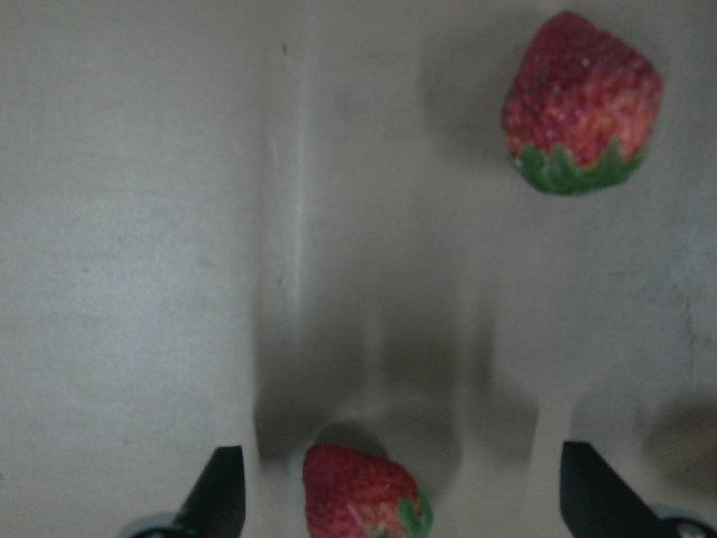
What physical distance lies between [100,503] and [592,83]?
0.17m

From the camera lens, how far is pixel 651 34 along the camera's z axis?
0.404 feet

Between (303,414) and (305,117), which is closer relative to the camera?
(305,117)

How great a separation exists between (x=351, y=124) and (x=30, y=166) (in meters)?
0.08

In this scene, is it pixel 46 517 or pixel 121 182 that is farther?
pixel 46 517

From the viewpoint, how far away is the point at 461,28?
0.404 feet

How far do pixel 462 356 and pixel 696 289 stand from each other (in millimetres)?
64

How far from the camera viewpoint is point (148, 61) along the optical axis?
4.94 inches

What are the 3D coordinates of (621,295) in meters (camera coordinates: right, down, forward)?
(0.070, 0.007, 0.139)

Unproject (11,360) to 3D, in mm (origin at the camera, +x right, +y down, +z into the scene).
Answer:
(-98, 25, 146)

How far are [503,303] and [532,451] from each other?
47mm

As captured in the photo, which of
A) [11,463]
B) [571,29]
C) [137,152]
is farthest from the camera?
[11,463]

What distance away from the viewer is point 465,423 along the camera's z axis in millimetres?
149

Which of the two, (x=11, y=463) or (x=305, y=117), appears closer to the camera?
(x=305, y=117)

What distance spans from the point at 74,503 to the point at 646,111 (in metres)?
0.18

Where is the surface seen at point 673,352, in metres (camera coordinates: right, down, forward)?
(0.086, 0.022, 0.143)

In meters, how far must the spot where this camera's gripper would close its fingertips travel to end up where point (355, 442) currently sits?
0.02

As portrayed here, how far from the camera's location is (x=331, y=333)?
14.3 centimetres

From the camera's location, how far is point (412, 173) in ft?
0.43

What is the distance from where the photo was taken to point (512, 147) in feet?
0.38

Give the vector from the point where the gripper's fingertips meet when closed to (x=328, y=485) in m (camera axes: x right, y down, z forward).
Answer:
(-0.020, -0.002, -0.026)

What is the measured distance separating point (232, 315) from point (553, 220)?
8.9cm

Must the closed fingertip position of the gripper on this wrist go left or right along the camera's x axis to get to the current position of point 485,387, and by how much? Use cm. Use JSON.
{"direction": "right", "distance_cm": 2.3}

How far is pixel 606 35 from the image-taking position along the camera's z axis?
0.11 meters

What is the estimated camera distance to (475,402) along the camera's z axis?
147 mm

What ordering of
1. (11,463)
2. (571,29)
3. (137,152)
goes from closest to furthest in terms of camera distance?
(571,29)
(137,152)
(11,463)
